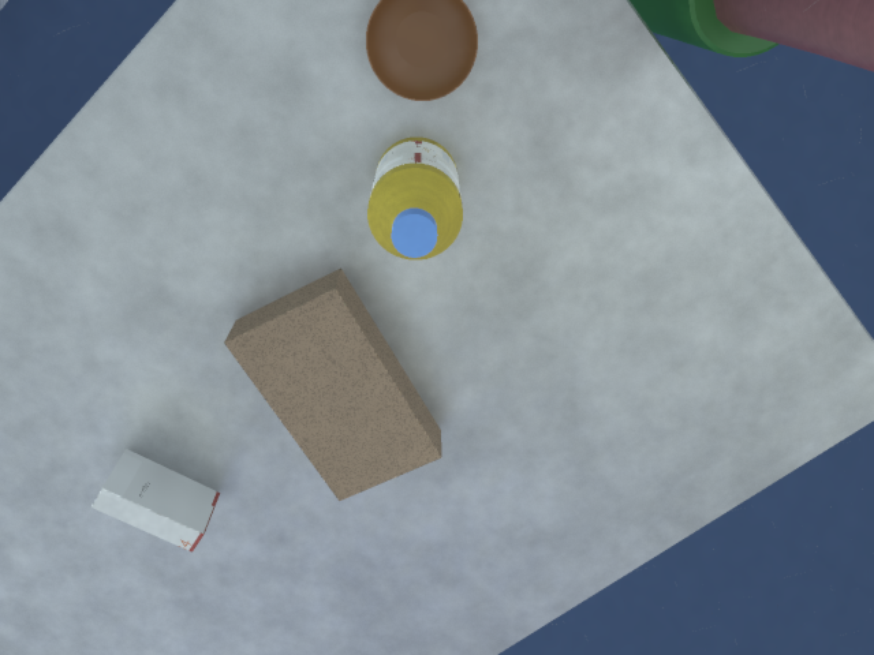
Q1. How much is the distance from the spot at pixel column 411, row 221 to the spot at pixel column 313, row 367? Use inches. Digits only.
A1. 8

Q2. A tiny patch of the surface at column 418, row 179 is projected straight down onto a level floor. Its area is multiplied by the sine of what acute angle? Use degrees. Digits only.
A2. 36

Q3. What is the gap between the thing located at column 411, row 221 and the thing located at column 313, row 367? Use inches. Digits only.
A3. 3

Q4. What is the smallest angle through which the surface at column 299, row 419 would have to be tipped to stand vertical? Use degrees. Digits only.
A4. 90

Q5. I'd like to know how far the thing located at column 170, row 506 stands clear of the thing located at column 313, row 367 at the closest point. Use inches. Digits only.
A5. 5

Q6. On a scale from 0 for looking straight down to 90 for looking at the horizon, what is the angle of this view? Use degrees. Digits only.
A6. 26

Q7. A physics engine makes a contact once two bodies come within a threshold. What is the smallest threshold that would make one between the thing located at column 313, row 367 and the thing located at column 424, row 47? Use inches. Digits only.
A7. 6

